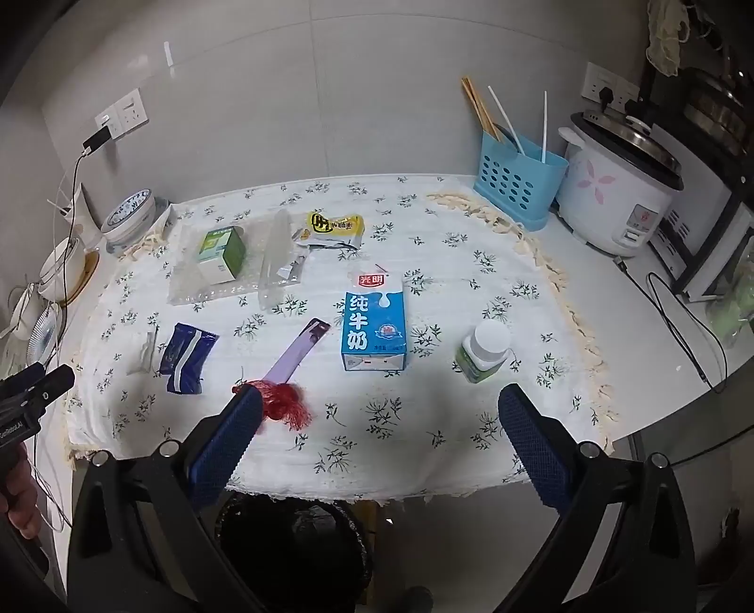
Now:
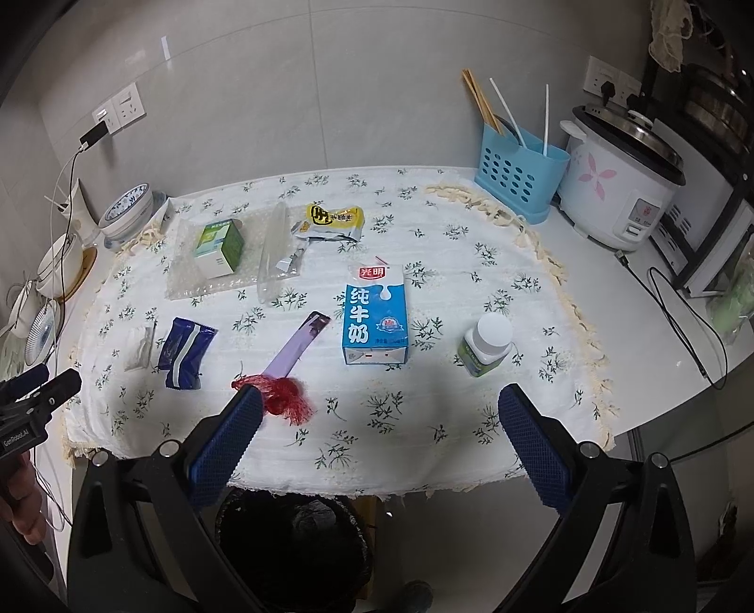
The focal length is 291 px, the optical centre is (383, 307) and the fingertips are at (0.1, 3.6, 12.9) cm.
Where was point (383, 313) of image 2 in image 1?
[382, 320]
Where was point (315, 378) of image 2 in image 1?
[315, 384]
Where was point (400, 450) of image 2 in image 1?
[399, 455]
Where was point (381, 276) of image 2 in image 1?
[380, 284]
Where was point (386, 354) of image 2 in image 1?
[385, 360]
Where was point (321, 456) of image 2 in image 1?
[320, 460]
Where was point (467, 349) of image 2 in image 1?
[465, 355]
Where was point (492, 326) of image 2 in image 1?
[489, 332]
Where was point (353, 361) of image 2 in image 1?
[352, 367]
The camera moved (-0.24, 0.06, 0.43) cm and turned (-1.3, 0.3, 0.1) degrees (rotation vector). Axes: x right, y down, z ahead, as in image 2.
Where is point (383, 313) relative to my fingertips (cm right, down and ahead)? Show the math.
Same point in image 1: (382, 320)
Lens distortion: small
Without the rotation = (382, 320) rotated by (1.3, -0.3, -0.1) degrees = (380, 313)
Disparity in x = 380 − 383 = -3 px, too small to triangulate
Estimated depth ≈ 29.6 cm
Right of the camera = (x − centre x) × depth ÷ focal length = (383 − 383) × 29.6 ÷ 291 = 0.0 cm
Down from the camera = (y − centre y) × depth ÷ focal length = (313 − 307) × 29.6 ÷ 291 = 0.6 cm
From the fingertips = (right, down, depth) − fingertips = (0.0, 0.6, 29.6) − (0.1, 3.6, 12.9) = (-0.1, -3.0, 16.7) cm
Between the fingers? no
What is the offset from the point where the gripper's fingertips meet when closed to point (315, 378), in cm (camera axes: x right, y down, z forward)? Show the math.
Same point in image 1: (315, 384)
Lens distortion: small
Without the rotation = (315, 384) rotated by (1.3, -0.3, -0.1) degrees = (314, 377)
Disparity in x = 314 − 315 = -1 px, too small to triangulate
Estimated depth ≈ 29.8 cm
Right of the camera ≈ -7.2 cm
Down from the camera ≈ 7.6 cm
From the fingertips = (right, down, depth) − fingertips = (-7.2, 7.6, 29.8) − (0.1, 3.6, 12.9) = (-7.3, 4.0, 16.9) cm
Between the fingers? no
